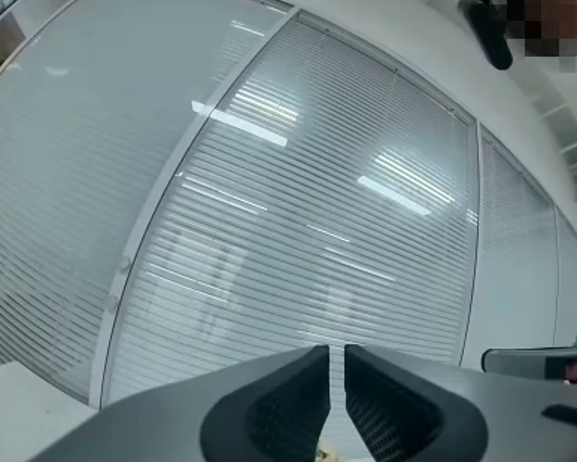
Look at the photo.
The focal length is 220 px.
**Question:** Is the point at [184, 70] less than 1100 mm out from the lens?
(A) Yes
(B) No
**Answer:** (A) Yes

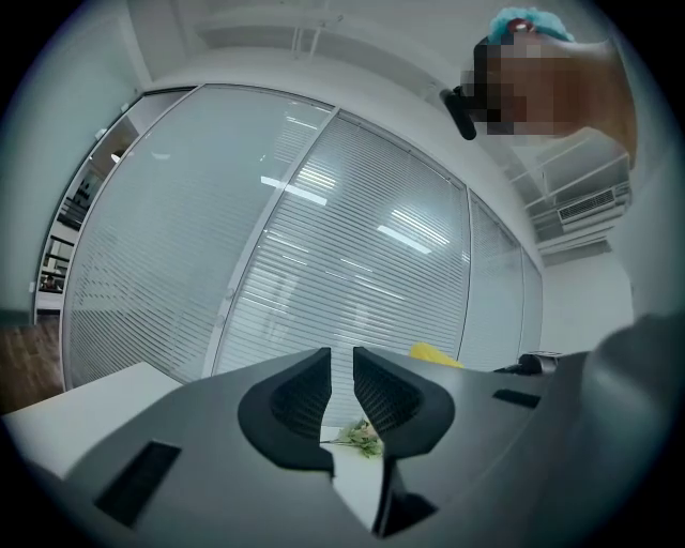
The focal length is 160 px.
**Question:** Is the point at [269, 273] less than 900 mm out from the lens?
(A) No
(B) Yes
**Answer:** (B) Yes

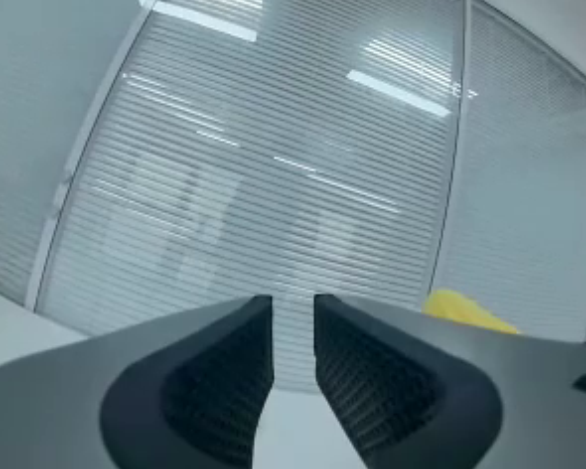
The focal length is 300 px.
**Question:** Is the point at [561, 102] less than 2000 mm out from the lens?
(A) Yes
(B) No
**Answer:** (A) Yes

